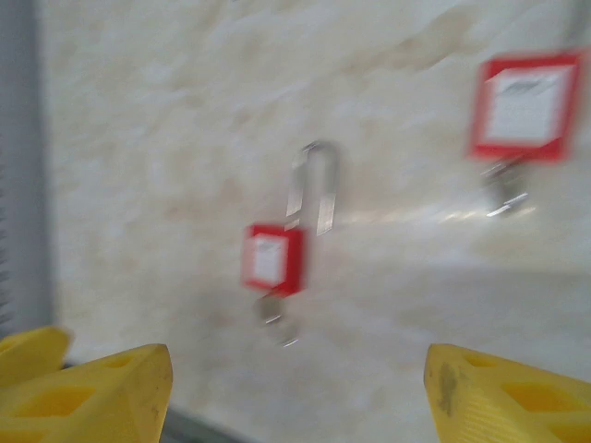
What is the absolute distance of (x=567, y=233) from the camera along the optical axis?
0.551 feet

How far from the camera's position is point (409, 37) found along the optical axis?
0.20 m

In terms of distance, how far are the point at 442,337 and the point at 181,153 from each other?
25.8cm

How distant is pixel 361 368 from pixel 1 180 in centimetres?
56.8

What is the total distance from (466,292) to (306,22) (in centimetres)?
20.0

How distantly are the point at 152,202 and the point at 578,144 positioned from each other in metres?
0.33

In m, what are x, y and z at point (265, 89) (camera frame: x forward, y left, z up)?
(0.268, 0.022, 0.100)

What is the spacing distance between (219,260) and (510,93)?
233mm

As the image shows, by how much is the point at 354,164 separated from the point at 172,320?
0.23 meters

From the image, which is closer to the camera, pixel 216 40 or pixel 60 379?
pixel 60 379

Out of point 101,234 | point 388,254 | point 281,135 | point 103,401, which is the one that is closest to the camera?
point 103,401

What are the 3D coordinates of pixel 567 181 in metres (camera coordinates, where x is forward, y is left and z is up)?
(0.167, -0.126, 0.021)

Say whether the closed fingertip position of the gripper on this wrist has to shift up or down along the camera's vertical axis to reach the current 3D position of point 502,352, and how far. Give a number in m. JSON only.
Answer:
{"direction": "down", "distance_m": 0.030}

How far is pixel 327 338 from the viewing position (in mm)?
248

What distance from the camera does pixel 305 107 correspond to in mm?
249

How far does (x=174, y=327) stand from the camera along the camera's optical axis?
34.6 cm

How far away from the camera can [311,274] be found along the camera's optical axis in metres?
0.25

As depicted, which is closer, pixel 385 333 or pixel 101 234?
pixel 385 333

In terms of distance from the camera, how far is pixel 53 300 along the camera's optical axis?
565 millimetres

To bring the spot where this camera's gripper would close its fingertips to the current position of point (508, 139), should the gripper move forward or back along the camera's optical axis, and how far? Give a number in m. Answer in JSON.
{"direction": "forward", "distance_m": 0.069}

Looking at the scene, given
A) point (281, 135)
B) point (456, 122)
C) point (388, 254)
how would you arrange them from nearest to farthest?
point (456, 122)
point (388, 254)
point (281, 135)

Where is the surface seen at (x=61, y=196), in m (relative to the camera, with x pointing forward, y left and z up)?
(0.476, 0.310, 0.039)

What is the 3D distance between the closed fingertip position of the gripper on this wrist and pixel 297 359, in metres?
0.18

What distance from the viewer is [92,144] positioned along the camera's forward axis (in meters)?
0.42

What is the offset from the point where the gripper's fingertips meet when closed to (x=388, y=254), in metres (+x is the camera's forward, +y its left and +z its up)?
(0.126, -0.055, 0.018)

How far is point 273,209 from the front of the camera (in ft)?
0.88
